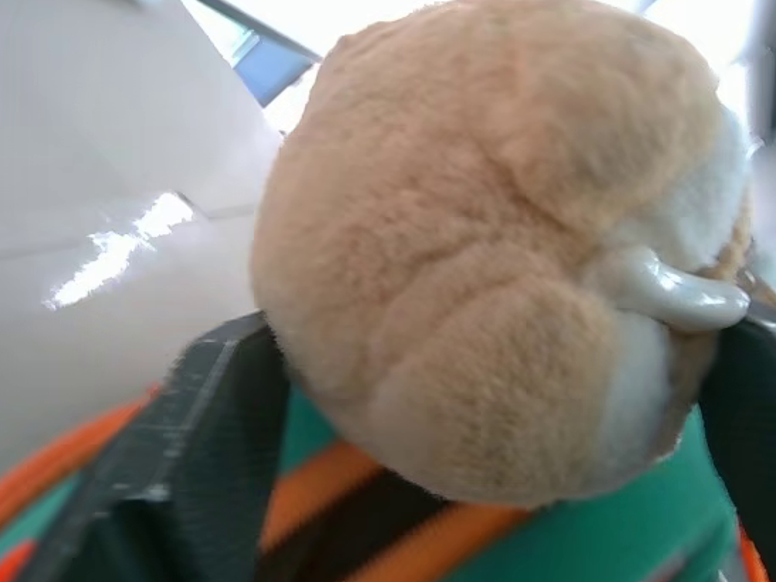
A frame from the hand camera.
Edge to edge, the tan plush toy spans 7.4 cm.
The estimated depth of the tan plush toy from the camera is 7.2 cm.
